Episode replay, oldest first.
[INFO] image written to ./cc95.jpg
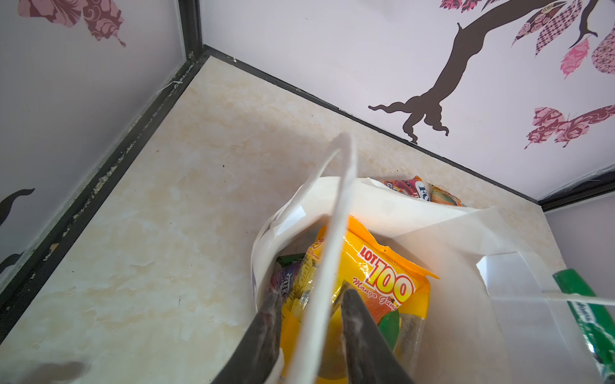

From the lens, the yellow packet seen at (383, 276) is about 19.6 centimeters away.
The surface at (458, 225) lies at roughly 20.3 centimeters from the camera.
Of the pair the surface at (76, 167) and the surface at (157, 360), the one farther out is the surface at (76, 167).
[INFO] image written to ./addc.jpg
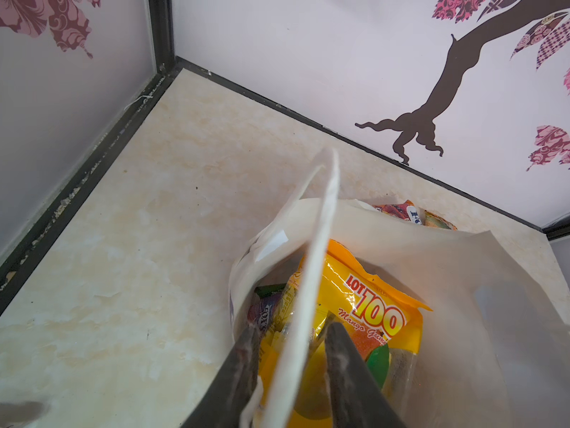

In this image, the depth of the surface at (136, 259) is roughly 33.4 centimeters.
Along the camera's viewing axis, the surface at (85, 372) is 27.5 centimeters out.
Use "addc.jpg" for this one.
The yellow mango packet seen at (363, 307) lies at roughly 19.9 centimeters from the camera.
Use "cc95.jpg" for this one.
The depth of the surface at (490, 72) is 48.6 centimeters.
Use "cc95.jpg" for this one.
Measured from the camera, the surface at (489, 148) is 64.4 centimeters away.
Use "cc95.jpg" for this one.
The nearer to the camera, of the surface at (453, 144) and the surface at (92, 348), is the surface at (92, 348).
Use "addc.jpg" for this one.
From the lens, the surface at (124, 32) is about 40.1 centimeters away.
